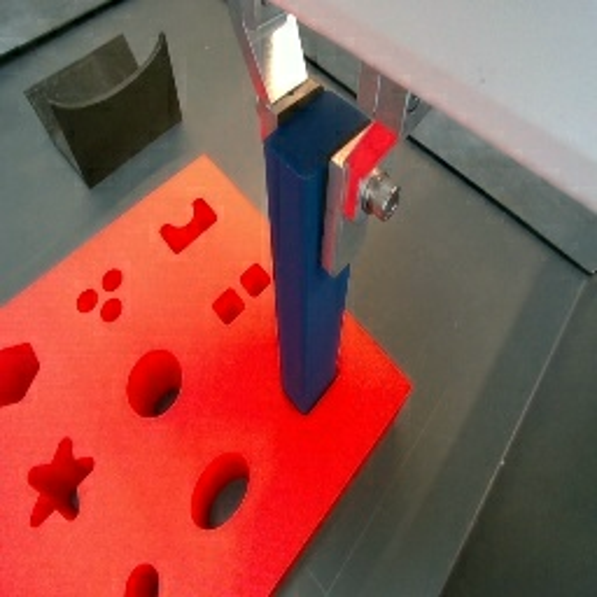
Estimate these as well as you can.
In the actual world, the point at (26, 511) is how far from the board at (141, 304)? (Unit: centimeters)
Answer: 11.2 centimeters
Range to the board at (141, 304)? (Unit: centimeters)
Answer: 26.0 centimeters
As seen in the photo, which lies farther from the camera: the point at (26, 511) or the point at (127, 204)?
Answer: the point at (127, 204)
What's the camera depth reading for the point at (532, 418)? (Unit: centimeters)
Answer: 26.9 centimeters
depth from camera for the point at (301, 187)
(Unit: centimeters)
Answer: 11.4 centimeters
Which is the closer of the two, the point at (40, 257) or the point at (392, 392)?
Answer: the point at (392, 392)
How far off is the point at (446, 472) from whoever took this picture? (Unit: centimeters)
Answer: 26.3 centimeters
